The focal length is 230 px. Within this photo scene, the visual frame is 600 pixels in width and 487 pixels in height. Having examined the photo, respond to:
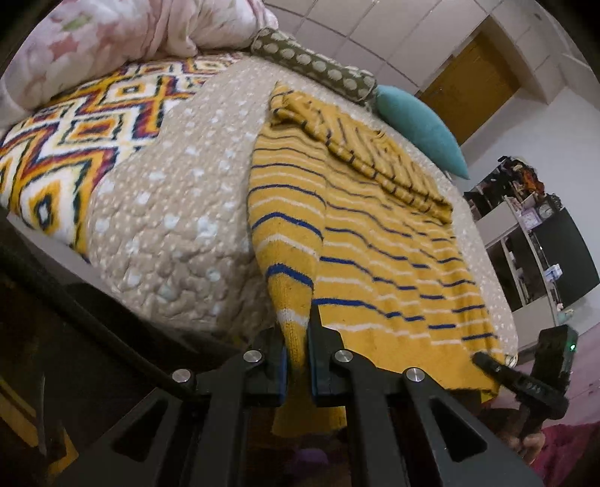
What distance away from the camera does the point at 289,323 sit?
104 millimetres

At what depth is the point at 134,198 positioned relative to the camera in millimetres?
137

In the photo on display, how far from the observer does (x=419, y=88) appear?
1.651 meters

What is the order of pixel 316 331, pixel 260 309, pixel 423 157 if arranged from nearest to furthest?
pixel 316 331 → pixel 260 309 → pixel 423 157

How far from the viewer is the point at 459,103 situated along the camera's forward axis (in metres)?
2.034

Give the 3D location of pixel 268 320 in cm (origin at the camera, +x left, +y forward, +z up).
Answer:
(2.2, 16.6, -5.2)

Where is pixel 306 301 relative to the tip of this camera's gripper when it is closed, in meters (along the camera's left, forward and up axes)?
(-0.004, -0.010, 0.008)

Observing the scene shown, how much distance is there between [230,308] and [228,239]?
0.052 metres

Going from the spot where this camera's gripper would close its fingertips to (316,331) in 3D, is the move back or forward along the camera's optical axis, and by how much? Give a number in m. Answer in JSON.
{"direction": "back", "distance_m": 0.034}

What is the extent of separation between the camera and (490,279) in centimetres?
46.7

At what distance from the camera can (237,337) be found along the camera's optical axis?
0.507 feet

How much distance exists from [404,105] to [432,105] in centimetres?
262.1

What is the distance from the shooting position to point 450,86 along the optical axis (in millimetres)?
1888

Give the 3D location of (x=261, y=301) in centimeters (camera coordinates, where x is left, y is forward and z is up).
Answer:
(2.8, 16.7, -3.7)

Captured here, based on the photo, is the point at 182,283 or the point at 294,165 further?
the point at 294,165

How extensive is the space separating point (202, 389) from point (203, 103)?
1.117 feet

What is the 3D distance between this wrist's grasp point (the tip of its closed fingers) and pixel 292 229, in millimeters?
55

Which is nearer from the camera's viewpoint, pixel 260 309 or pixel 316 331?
pixel 316 331

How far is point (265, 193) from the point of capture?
0.593 ft

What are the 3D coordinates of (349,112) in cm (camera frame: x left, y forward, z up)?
(-13.5, 53.0, 37.1)

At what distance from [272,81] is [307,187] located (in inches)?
16.22

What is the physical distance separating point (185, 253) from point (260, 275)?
2.28 inches

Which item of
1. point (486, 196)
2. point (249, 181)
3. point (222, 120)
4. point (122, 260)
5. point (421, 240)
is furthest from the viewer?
point (486, 196)

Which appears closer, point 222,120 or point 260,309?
point 260,309

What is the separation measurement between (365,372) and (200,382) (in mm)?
57

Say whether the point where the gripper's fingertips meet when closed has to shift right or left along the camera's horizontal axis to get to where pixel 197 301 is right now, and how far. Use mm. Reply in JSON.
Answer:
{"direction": "left", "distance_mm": 71}

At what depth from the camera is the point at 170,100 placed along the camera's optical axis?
0.244m
